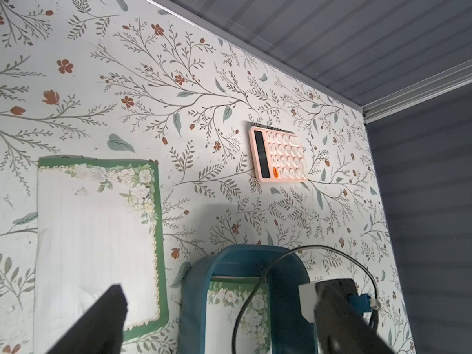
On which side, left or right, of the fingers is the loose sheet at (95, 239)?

Left

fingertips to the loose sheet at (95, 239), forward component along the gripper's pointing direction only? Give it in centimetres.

About 13.3 cm

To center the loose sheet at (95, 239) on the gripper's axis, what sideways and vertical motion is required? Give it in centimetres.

12.2 cm to the left / 10.6 cm down

